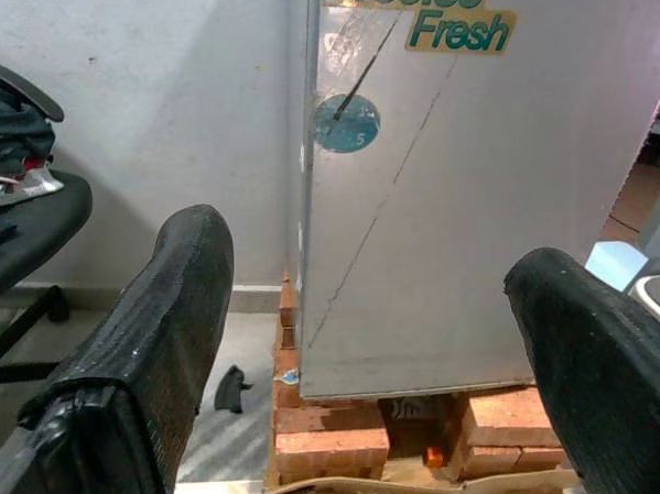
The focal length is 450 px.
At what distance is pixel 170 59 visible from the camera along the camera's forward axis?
0.887 m

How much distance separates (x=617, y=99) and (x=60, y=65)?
0.962 m

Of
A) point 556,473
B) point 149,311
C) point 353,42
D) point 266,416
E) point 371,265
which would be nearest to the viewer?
point 149,311

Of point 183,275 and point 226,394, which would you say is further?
point 226,394

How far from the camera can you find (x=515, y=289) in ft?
0.334

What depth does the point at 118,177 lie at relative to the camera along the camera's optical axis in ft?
3.273

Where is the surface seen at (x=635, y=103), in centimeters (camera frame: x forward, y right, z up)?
(53.0, 36.6, 17.2)

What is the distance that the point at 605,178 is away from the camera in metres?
0.586

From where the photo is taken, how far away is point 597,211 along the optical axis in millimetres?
615

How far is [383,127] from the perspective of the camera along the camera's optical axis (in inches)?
19.75

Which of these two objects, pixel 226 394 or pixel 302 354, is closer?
pixel 302 354

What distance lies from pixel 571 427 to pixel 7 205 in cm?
89.5

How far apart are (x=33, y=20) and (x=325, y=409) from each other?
0.918 meters

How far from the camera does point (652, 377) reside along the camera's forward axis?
61 mm

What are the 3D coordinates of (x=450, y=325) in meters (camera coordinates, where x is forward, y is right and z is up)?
(0.690, 0.186, -0.121)

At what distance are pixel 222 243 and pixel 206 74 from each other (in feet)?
2.977

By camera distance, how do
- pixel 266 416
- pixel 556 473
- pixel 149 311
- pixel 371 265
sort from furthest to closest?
pixel 266 416 > pixel 556 473 > pixel 371 265 > pixel 149 311

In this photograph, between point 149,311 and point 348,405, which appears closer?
point 149,311

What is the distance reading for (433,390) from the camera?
2.531 feet

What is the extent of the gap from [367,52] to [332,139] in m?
0.098

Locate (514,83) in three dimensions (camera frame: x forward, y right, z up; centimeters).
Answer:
(49.4, 20.5, 18.3)

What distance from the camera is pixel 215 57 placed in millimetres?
889
